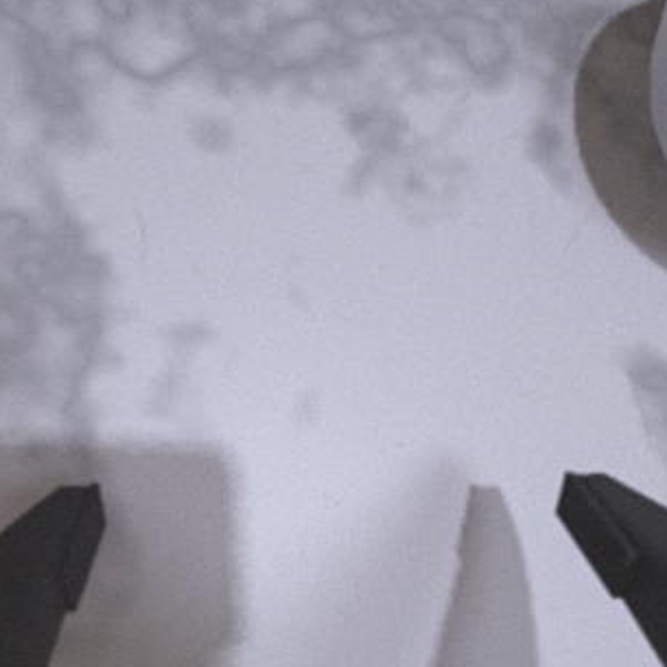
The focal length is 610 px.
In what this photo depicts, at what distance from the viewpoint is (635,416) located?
146mm

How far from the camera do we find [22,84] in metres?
0.130

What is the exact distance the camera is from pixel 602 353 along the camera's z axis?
0.148 meters

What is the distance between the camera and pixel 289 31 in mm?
151

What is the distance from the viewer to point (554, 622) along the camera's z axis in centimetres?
12.6

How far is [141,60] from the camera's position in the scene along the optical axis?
5.45 inches

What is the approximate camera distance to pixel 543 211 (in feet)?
0.510

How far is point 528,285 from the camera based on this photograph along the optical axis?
0.487ft

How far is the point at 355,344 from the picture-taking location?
13.3 centimetres
